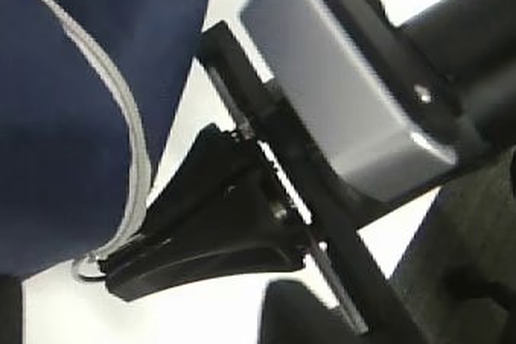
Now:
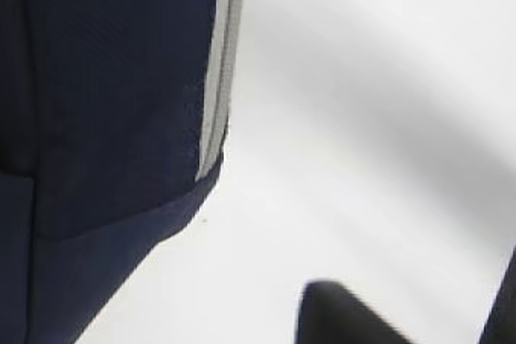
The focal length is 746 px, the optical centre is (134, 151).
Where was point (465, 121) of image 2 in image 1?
hidden
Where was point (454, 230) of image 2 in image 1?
hidden
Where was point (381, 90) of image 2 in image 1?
hidden
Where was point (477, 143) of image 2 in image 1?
hidden
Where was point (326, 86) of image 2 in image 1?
out of view
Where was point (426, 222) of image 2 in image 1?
hidden
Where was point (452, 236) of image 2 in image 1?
hidden
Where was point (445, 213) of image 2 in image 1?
hidden
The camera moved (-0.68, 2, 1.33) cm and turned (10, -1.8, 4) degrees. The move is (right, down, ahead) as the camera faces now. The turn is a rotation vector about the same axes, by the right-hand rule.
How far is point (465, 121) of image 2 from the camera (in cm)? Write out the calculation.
Same point in image 1: hidden, so can't triangulate
Estimated depth ≈ 51.9 cm
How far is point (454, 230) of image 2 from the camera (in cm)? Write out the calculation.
Same point in image 1: hidden, so can't triangulate
Estimated depth ≈ 46.5 cm
